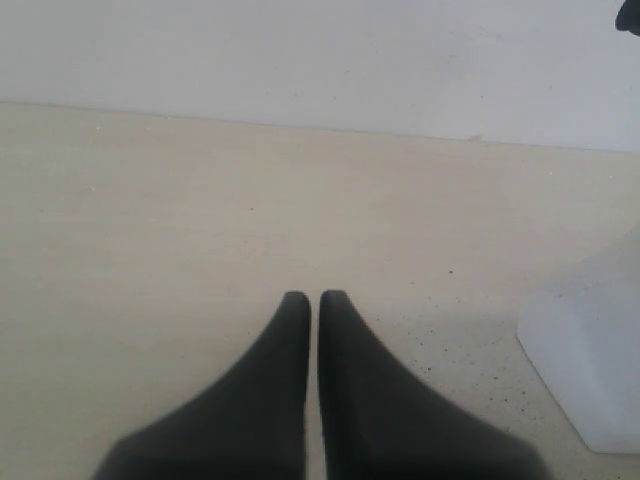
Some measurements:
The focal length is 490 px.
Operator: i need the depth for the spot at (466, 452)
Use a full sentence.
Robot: The spot at (466, 452) has a depth from the camera of 0.054 metres.
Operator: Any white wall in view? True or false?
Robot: true
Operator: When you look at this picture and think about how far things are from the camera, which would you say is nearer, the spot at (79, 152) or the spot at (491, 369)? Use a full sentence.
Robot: Of the spot at (79, 152) and the spot at (491, 369), the lower depth value goes to the spot at (491, 369).
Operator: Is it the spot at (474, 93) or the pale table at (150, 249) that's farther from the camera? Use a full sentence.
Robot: Between the spot at (474, 93) and the pale table at (150, 249), the more distant from the lens is the spot at (474, 93).
